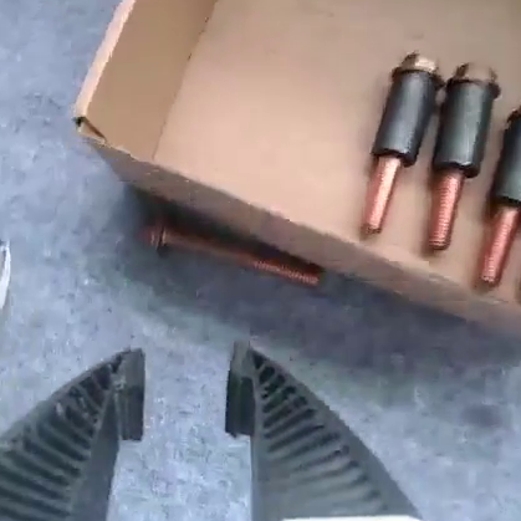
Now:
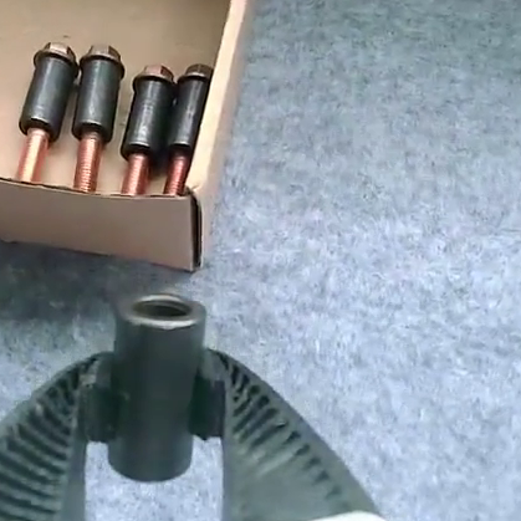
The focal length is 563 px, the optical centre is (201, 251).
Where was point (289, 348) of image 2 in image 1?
out of view
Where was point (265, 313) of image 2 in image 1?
out of view
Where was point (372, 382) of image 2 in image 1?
out of view
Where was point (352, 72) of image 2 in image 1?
out of view
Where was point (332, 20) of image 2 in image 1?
out of view
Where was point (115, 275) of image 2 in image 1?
[458, 337]
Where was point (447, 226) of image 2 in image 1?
out of view
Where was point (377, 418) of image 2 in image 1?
out of view
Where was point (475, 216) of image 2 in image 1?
out of view
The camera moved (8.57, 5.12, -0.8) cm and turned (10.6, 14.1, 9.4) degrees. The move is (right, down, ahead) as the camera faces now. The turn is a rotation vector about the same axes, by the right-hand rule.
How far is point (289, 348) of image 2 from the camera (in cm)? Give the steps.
Same point in image 1: out of view, so can't triangulate
Depth: about 22.0 cm
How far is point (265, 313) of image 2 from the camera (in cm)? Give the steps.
Same point in image 1: out of view, so can't triangulate
Depth: about 22.5 cm
